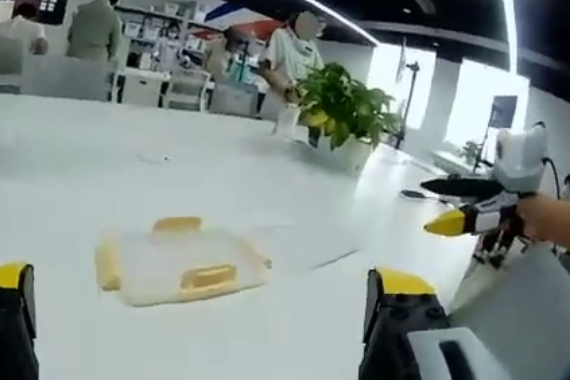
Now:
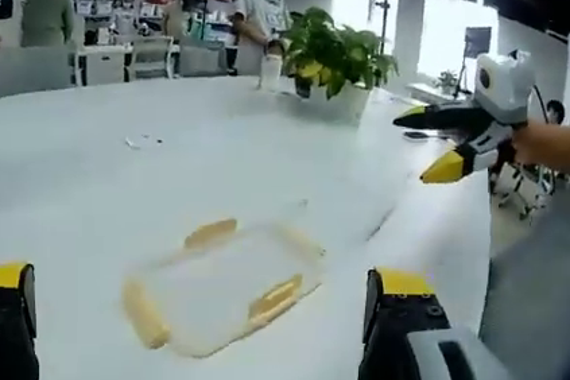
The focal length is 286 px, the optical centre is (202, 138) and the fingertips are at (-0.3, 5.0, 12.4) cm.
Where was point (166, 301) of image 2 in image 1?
[126, 263]
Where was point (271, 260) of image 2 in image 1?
[222, 254]
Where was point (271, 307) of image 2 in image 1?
[206, 285]
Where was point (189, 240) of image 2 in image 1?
[158, 224]
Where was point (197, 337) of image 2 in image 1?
[139, 291]
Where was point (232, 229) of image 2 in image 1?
[196, 226]
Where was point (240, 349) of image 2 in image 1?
[169, 309]
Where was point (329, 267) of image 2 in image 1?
[271, 275]
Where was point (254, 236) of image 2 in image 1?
[214, 237]
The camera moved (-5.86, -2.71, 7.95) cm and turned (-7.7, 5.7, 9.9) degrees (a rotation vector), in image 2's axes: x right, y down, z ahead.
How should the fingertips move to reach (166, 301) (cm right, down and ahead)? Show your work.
Same point in image 1: (126, 263)
Lens distortion: too large to triangulate
Depth ~ 21.9 cm
Right of the camera ~ -3.2 cm
Down from the camera ~ 14.3 cm
From the fingertips = (right, down, depth) - fingertips = (-3.2, 14.3, 21.9) - (-0.3, 5.0, 12.4) = (-2.9, 9.3, 9.5) cm
Between the fingers? no
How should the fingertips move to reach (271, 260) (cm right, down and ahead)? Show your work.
Same point in image 1: (222, 254)
Lens distortion: noticeable, but triangulation still works here
Without the rotation = (222, 254) rotated by (7.7, -5.7, -9.9) degrees = (209, 209)
Shift in x = 209 - 271 = -62 px
Pixels from centre = 209 - 202 = 7 px
Depth = (focal length * move right - pixels from centre * move ahead) / shift = (286 * (-5.86) - 7 * 7.95) / (-62) = (-1675.96 - 55.65) / (-62) = -1731.61 / (-62) = 27.9 cm
Right of the camera ~ 7.3 cm
Down from the camera ~ 13.1 cm
From the fingertips = (right, down, depth) - fingertips = (7.3, 13.1, 27.9) - (-0.3, 5.0, 12.4) = (7.6, 8.1, 15.5) cm
Between the fingers? no
